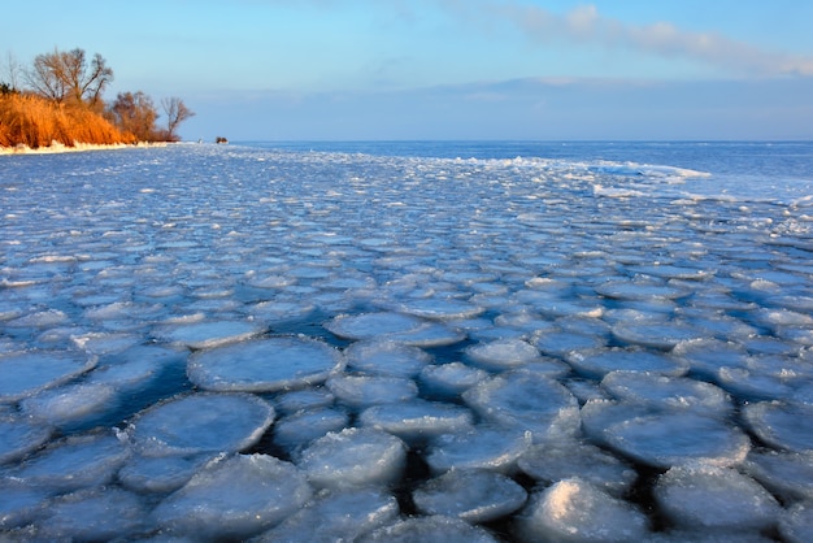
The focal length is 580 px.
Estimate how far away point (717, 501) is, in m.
1.34
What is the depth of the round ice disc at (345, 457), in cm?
151.1
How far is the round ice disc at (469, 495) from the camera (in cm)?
135.9
